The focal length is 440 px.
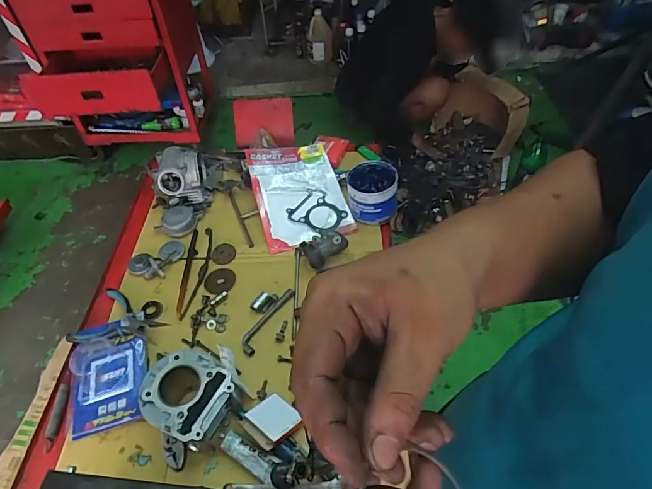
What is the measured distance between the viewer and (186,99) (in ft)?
7.010

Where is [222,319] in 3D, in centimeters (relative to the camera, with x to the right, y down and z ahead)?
(-19.4, 13.8, 80.0)

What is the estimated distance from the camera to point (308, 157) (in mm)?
1056

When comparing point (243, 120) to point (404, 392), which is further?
point (243, 120)

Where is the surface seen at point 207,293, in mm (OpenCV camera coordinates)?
(-231, 95, 838)

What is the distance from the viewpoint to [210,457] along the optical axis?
24.91 inches

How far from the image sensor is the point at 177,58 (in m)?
1.984

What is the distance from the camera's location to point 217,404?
2.015 feet

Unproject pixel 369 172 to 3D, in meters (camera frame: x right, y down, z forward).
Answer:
(0.090, -0.153, 0.945)

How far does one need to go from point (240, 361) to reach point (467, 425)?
1.654 feet

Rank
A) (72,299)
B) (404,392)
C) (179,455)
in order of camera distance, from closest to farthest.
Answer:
(404,392), (179,455), (72,299)

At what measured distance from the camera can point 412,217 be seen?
1799 mm

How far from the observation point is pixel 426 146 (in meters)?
2.109

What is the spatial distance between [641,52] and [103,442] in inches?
69.31

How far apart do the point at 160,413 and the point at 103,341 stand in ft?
0.761

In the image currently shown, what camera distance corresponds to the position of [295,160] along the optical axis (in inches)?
40.74

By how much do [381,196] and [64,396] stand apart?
2.187 ft

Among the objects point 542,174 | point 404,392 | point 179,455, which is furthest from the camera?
point 179,455

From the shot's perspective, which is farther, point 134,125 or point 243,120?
point 134,125

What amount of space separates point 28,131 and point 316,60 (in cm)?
161.2

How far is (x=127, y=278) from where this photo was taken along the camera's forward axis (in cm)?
86.6

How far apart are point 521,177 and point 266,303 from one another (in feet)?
4.715

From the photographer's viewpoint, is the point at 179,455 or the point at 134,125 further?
the point at 134,125
